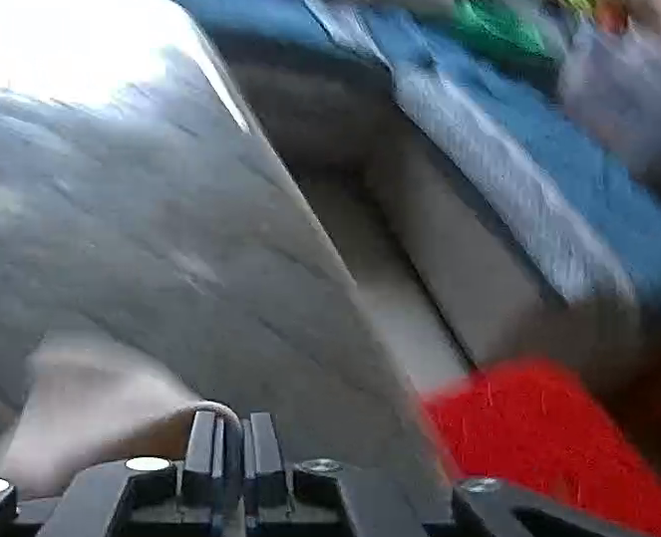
Find the depth of pixel (198, 128). Reply in plain English.
Answer:
The depth of pixel (198, 128) is 0.41 metres.
How far is pixel (14, 80) from me, looking through this camera? Reply in plain English.
Answer:
Relative to the camera, pixel (14, 80) sits at a depth of 0.37 metres.
Looking at this photo, what's the depth of pixel (634, 422)? Reply in plain English.
Answer:
Pixel (634, 422) sits 1.55 metres from the camera.
the depth at pixel (237, 47)? Reply in plain English.
Answer:
Pixel (237, 47) appears at a camera distance of 1.50 metres.
I want to know how far pixel (101, 28) is from pixel (14, 80). Reply in plain English.
Answer:
The real-world distance between pixel (101, 28) and pixel (14, 80) is approximately 0.11 metres.
Which is nearest the camera out of pixel (629, 134) and pixel (101, 28)? Reply in plain English.
Answer:
Weighing pixel (629, 134) against pixel (101, 28) for camera distance, the nearer is pixel (101, 28).
